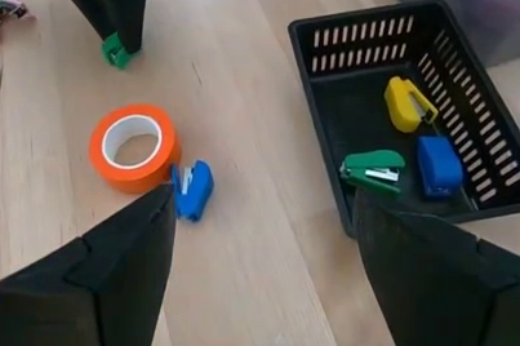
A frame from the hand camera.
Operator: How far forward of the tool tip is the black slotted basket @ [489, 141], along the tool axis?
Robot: 14.0cm
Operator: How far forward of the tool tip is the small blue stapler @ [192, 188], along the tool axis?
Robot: 15.0cm
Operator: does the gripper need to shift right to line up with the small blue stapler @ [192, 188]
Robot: No
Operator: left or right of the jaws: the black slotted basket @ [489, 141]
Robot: Right
